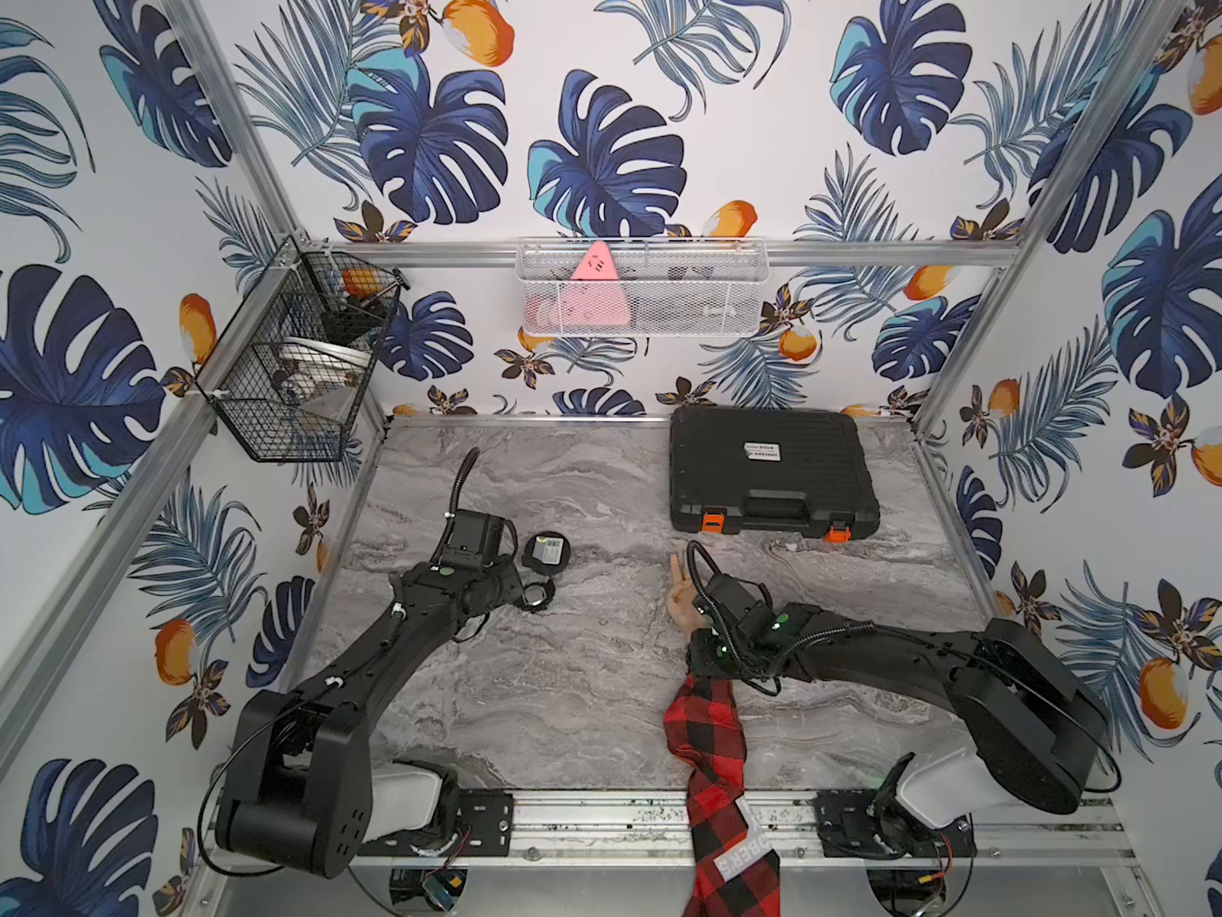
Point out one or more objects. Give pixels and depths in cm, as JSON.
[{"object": "red plaid sleeved forearm", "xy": [703, 722], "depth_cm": 80.6}, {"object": "pink triangular object", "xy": [596, 286], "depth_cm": 94.1}, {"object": "round black disc gadget", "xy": [547, 552], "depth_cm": 101.3}, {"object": "black plastic tool case", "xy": [790, 471], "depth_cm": 106.5}, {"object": "black wire basket", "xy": [286, 380], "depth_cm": 85.3}]
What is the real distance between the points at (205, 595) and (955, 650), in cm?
88.2
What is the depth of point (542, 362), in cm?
117.0
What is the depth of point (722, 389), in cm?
122.6
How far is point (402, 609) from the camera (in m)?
0.567
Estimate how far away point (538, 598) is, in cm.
95.2
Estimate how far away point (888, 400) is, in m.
1.261
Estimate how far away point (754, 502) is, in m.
1.031
